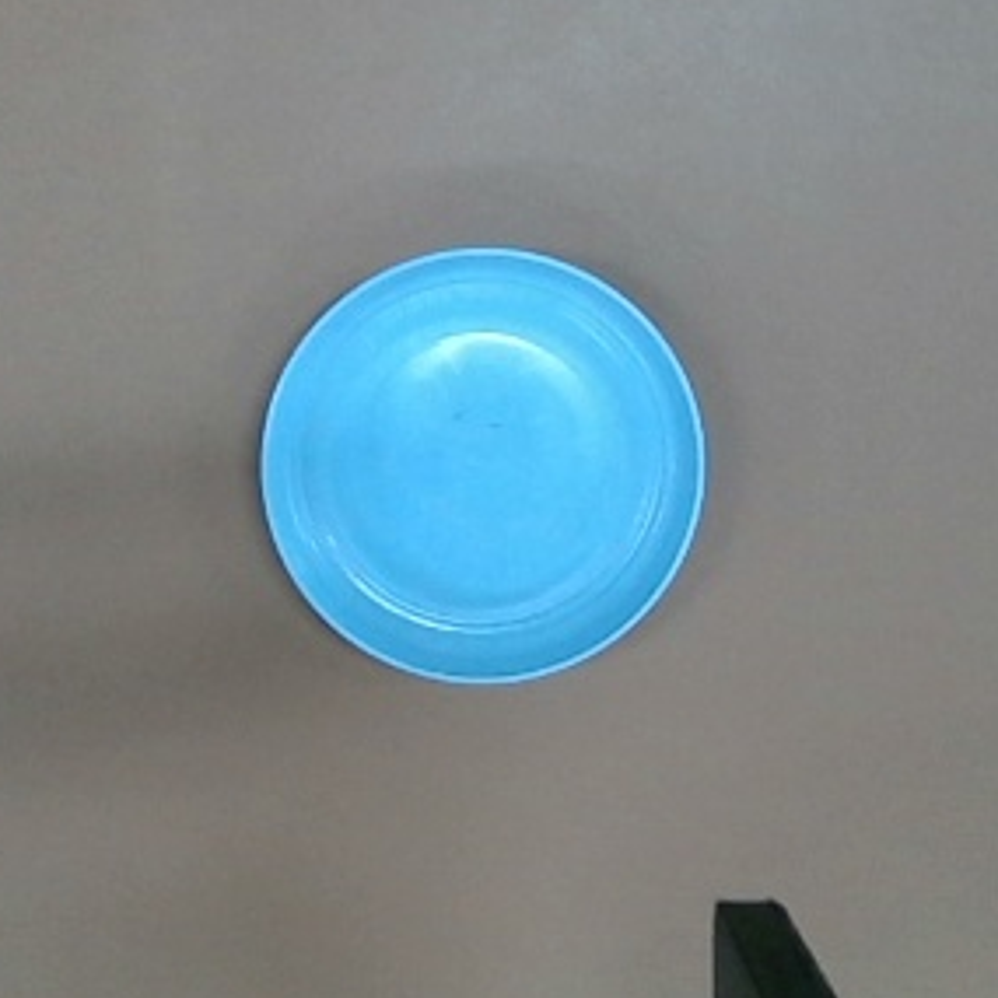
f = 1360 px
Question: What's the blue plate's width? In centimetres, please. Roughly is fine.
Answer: About 20 centimetres.

